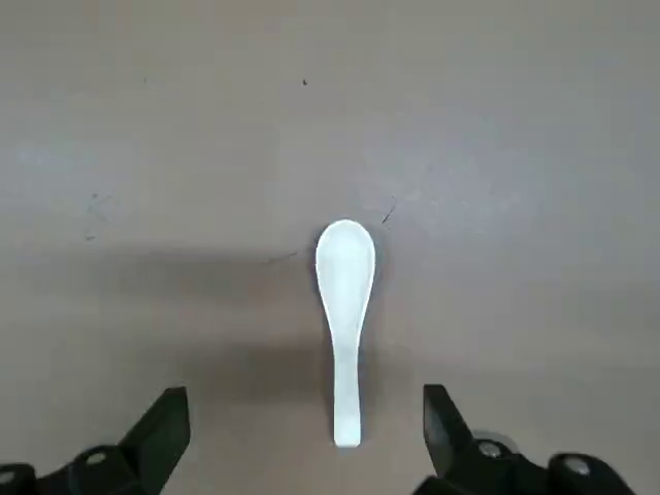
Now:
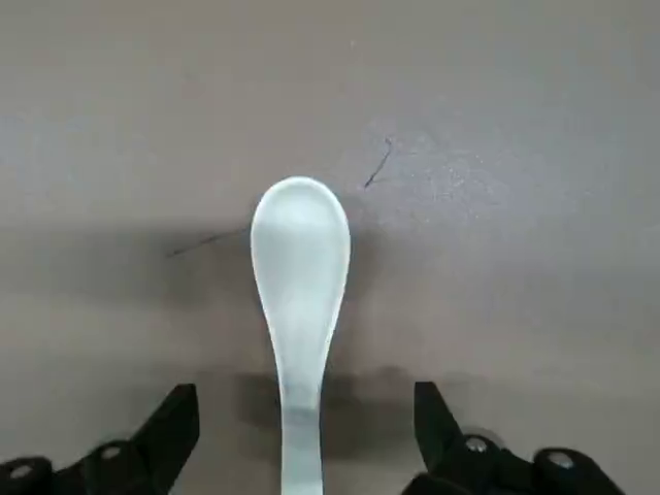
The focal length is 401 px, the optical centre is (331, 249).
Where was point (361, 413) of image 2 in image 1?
[383, 374]
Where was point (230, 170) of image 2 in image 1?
[293, 213]
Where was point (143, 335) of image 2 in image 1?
[234, 325]
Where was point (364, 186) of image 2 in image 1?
[382, 222]
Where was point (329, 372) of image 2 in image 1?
[361, 347]
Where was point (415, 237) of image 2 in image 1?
[417, 255]
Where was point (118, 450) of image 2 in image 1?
on the gripper
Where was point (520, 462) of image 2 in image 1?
on the gripper
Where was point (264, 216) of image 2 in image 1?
[321, 244]
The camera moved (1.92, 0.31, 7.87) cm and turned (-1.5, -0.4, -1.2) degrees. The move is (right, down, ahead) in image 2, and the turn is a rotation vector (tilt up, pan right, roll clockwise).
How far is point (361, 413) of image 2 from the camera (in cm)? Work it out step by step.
In image 1: (383, 374)
Lens distortion: small
Without the rotation = (383, 374) rotated by (1.5, 0.4, 1.2) degrees = (383, 364)
Parallax in y = 364 - 413 = -49 px
Pixels from centre = 364 - 249 = 115 px
Depth = (focal length * move down - pixels from centre * move ahead) / parallax = (401 * 0.31 - 115 * 7.87) / (-49) = (124.31 - 905.05) / (-49) = -780.74 / (-49) = 15.9 cm
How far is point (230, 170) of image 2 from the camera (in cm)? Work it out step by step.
In image 1: (293, 213)
Lens distortion: small
Without the rotation = (293, 213) rotated by (1.5, 0.4, 1.2) degrees = (297, 202)
Parallax in x = 297 - 230 = 67 px
Pixels from centre = 297 - 331 = -34 px
Depth = (focal length * move right - pixels from centre * move ahead) / parallax = (401 * 1.92 - (-34) * 7.87) / 67 = (769.92 - (-267.58)) / 67 = 1037.5 / 67 = 15.5 cm
